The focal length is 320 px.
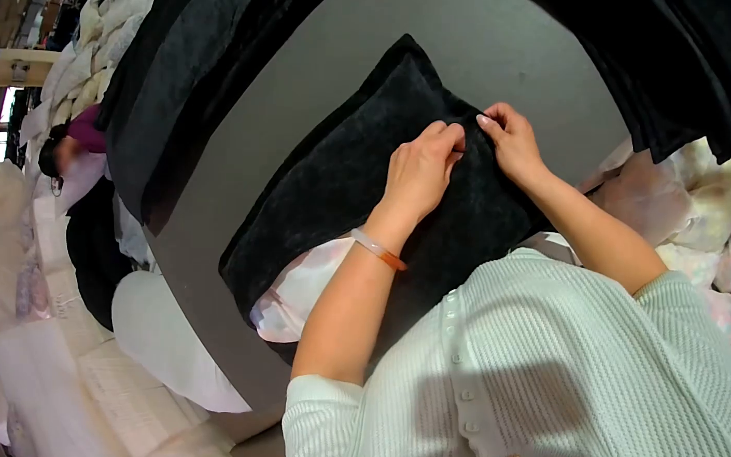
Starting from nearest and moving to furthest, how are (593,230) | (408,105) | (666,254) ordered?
(593,230) < (408,105) < (666,254)

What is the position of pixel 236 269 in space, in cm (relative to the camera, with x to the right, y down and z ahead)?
(-21.5, 6.8, 49.8)

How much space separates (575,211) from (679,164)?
3.108ft

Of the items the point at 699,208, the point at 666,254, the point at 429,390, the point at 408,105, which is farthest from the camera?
the point at 666,254

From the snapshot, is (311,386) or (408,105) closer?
(311,386)

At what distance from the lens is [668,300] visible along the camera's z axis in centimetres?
18.2

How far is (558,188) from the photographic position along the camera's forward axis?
301mm

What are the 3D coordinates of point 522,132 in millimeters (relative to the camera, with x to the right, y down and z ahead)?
(177, -111, 322)

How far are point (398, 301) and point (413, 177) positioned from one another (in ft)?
0.483

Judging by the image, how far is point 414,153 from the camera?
0.327 meters

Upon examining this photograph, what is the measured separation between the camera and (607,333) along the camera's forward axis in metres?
0.170

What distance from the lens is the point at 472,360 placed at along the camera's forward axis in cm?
23.2

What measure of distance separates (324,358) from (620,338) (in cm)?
26.9

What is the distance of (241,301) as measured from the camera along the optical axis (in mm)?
484

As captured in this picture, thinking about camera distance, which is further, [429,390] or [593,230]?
[593,230]

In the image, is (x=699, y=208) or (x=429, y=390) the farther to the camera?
(x=699, y=208)

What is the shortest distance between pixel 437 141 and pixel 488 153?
0.087 m

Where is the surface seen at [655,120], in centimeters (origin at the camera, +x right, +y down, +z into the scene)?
(43.1, -16.6, 31.0)

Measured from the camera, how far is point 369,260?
31.6 centimetres

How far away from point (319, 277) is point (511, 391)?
27.1 centimetres

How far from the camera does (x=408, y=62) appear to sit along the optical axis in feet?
1.267

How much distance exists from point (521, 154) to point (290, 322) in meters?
0.394

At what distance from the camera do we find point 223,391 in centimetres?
113.1
